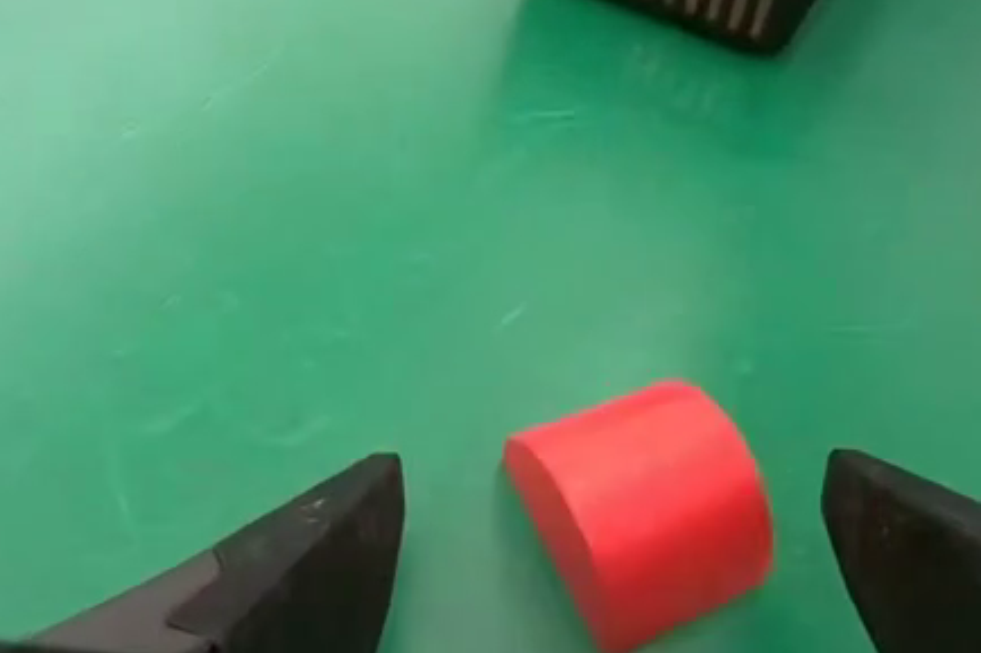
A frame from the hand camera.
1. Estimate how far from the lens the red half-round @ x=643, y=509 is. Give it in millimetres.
103 mm.
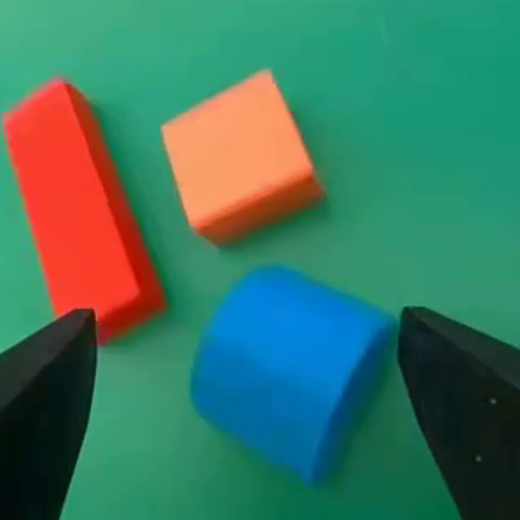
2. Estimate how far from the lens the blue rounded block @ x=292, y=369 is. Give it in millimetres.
114 mm.
